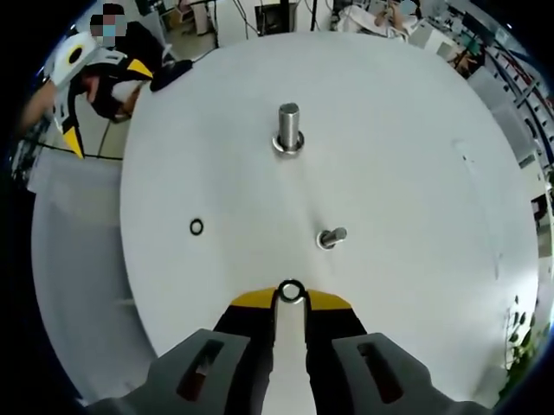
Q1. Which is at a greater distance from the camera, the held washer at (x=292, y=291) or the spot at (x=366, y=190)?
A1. the spot at (x=366, y=190)

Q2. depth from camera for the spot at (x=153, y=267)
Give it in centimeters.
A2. 17.5 centimeters

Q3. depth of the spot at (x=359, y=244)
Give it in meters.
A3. 0.177 meters

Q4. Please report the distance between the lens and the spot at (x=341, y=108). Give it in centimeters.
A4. 22.4 centimeters

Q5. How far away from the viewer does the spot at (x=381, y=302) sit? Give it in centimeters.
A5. 16.0 centimeters

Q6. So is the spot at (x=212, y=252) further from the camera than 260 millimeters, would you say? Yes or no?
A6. no

